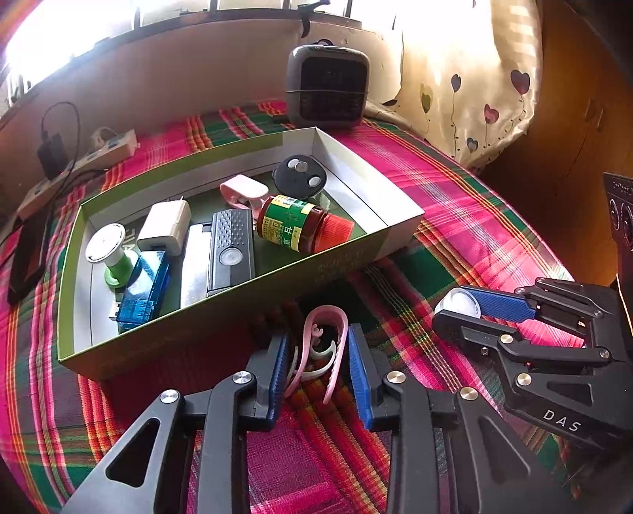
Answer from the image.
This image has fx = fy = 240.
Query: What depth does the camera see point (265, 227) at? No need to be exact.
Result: Roughly 15 cm.
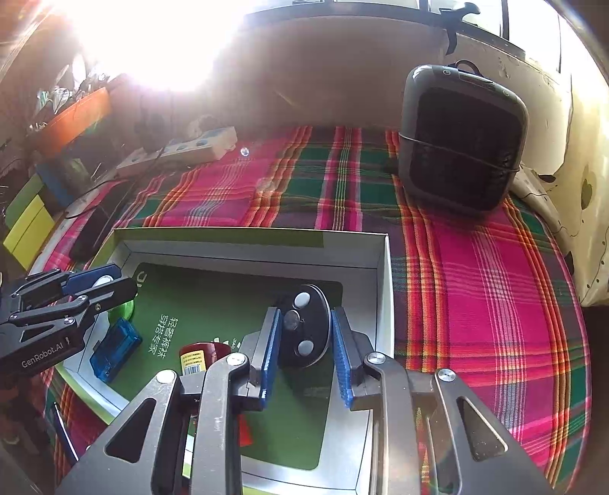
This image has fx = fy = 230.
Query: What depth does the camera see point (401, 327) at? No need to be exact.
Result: Roughly 13 cm.
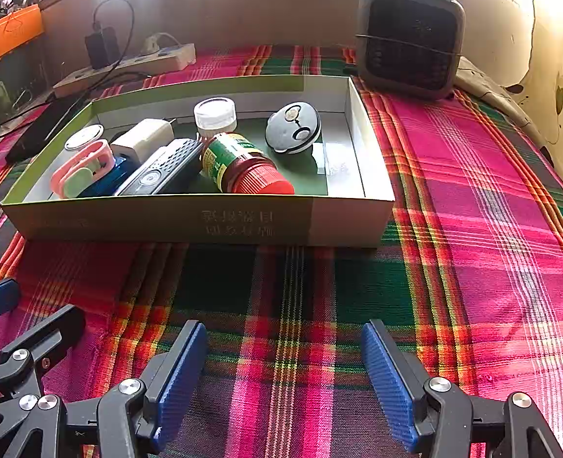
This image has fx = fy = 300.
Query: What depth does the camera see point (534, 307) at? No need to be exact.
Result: Roughly 12 cm.
